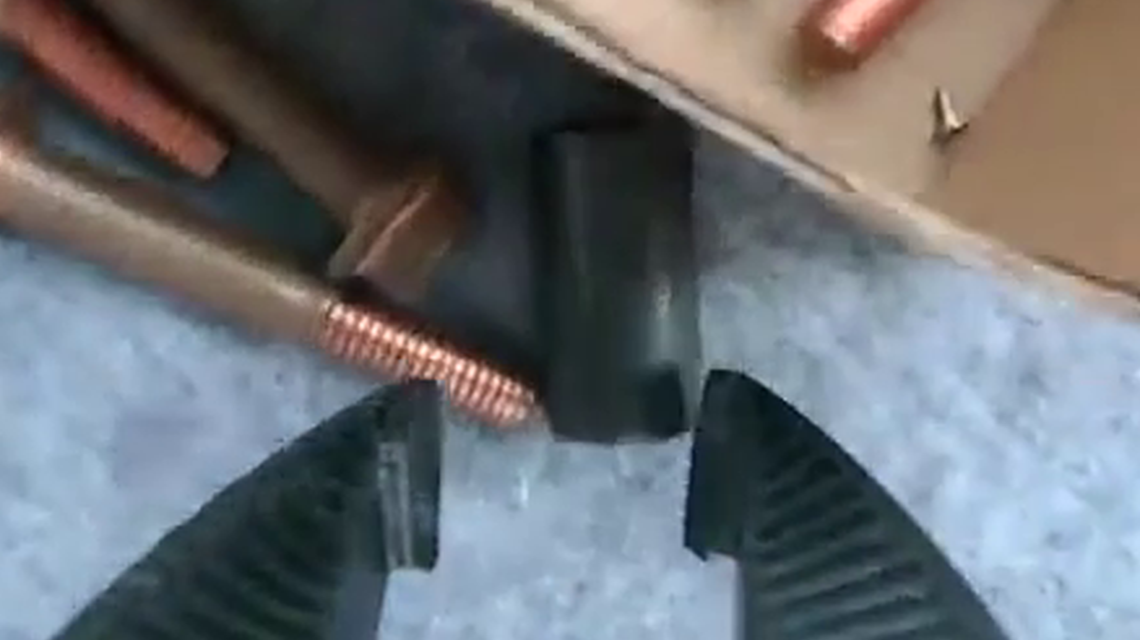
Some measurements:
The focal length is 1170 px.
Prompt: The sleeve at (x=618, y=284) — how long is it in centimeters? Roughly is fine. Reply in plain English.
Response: I'd guess 3 cm.

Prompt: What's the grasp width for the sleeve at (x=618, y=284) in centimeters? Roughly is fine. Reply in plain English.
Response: It's about 2 cm across.

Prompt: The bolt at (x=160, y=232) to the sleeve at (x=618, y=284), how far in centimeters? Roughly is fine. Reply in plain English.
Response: Roughly 5 cm.

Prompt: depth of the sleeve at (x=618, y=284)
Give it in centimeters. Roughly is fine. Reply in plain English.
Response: Approximately 13 cm.

